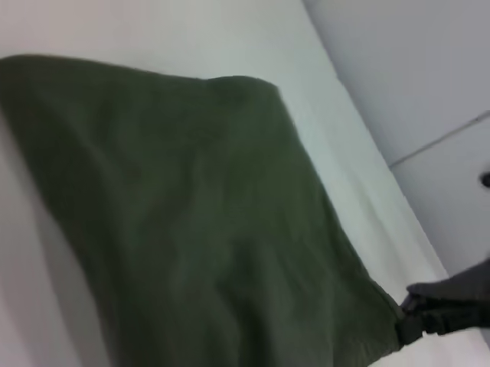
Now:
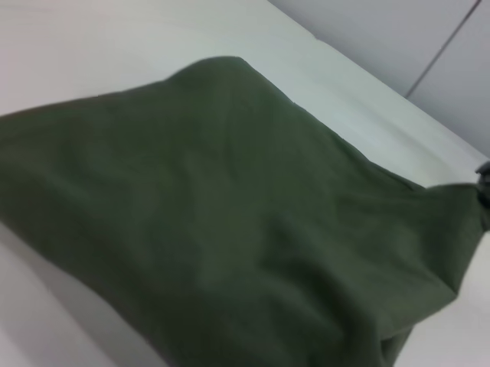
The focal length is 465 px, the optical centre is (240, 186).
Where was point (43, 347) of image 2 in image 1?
[17, 288]
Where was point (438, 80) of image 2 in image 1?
[422, 167]
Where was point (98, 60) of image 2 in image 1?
[150, 23]
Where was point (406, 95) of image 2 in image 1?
[392, 165]
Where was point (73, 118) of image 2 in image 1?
[118, 86]
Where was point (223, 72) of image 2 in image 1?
[258, 96]
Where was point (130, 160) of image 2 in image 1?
[152, 146]
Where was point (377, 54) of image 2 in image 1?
[383, 119]
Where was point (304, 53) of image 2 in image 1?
[323, 89]
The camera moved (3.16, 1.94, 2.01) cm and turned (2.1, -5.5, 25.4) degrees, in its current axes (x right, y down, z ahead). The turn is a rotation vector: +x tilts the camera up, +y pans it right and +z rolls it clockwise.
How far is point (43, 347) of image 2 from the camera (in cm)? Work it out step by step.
Match in image 1: (17, 288)
Lens distortion: small
Corrected for the turn = (17, 288) rotated by (-2.1, 5.5, -25.4) degrees = (132, 376)
Parallax in x = 132 - 43 = 89 px
Pixels from centre = 132 - 240 = -108 px
Depth = (focal length × move right - pixels from centre × move ahead) / parallax = (465 × 3.16 - (-108) × 2.01) / 89 = (1469.4 - (-217.08)) / 89 = 1686.48 / 89 = 18.9 cm
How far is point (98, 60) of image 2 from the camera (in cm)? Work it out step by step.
Match in image 1: (150, 23)
Lens distortion: small
Corrected for the turn = (150, 23) rotated by (-2.1, 5.5, -25.4) degrees = (140, 87)
Parallax in x = 140 - 98 = 42 px
Pixels from centre = 140 - 240 = -100 px
Depth = (focal length × move right - pixels from centre × move ahead) / parallax = (465 × 3.16 - (-100) × 2.01) / 42 = (1469.4 - (-201)) / 42 = 1670.4 / 42 = 39.8 cm
